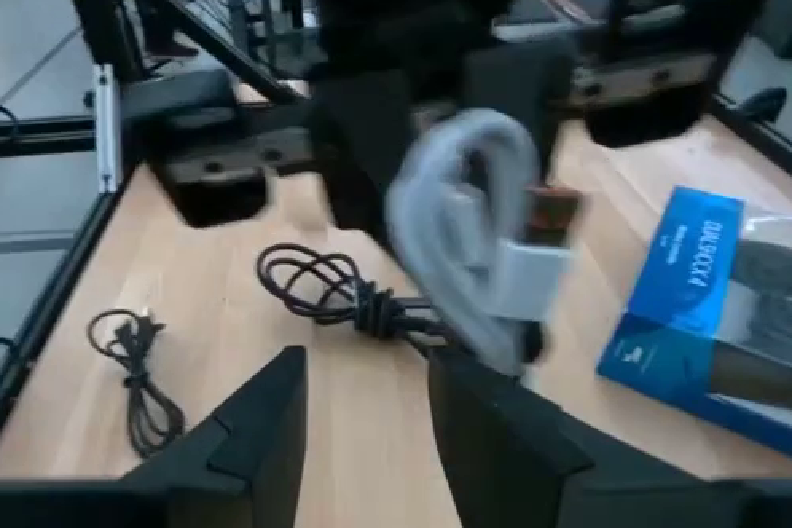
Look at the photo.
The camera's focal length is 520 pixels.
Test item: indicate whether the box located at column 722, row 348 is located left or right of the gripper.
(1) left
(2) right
2
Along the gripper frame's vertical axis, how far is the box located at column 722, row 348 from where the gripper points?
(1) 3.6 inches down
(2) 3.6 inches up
1
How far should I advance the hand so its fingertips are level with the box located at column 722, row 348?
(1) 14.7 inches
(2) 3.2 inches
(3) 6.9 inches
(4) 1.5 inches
3
